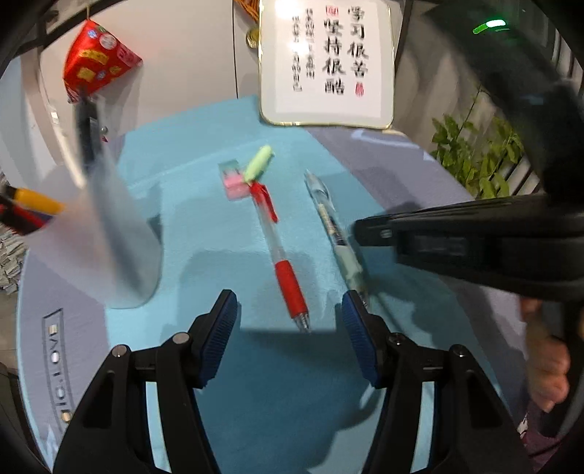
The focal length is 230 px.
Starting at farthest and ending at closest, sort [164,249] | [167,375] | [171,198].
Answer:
[171,198], [164,249], [167,375]

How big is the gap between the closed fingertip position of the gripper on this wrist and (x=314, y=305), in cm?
1.8

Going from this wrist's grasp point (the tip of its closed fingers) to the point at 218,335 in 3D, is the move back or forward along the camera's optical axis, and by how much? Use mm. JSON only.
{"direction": "back", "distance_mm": 45}

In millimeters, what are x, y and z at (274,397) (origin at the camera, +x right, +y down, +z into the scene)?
(-11, 90, 102)

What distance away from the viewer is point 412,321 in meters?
0.131

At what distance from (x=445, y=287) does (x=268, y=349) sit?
0.462ft

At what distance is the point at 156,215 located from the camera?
175 millimetres

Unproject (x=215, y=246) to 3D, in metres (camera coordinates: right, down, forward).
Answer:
(-0.058, 0.006, 0.160)

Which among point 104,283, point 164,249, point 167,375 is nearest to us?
point 167,375

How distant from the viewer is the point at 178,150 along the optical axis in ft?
0.773

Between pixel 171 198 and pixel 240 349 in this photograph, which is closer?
pixel 240 349

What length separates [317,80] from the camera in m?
0.241

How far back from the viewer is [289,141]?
247mm

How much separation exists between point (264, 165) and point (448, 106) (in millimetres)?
722

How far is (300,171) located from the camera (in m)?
0.215

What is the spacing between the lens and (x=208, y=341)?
0.075m

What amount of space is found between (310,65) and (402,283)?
0.277m

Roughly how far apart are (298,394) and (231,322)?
57 millimetres

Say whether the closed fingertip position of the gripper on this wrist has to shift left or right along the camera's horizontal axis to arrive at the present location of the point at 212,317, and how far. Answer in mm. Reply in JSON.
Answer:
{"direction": "left", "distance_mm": 35}

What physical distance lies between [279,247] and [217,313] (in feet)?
0.259

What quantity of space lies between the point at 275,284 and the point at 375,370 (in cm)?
9.2

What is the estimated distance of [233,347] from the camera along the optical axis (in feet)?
0.390

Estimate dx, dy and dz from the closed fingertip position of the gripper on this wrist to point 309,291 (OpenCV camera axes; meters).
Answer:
(0.011, 0.000, 0.013)

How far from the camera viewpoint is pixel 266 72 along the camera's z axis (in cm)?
22.9

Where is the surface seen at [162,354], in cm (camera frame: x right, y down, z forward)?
(-4.6, 4.2, 6.2)

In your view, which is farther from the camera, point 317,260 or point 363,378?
point 317,260

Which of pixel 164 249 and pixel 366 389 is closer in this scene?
pixel 366 389
